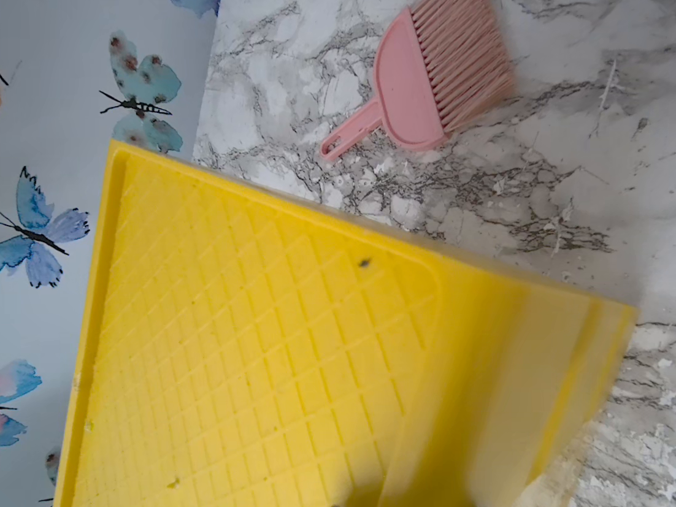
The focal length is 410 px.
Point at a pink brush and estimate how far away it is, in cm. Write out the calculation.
Pixel: (440, 65)
Edge pixels: (333, 159), (495, 18)
Size in the image = sqrt((495 - 333)^2 + (159 - 18)^2) = 215 px
Actual size ≈ 17.9 cm
Depth = focal length * actual size / size in the image = 410 * 17.9 / 215 = 34.1 cm
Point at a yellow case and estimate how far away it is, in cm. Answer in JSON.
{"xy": [314, 361], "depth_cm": 10.3}
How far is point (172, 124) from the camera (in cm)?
60.2
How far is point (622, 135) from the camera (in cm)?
26.4
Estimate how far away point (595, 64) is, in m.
0.274
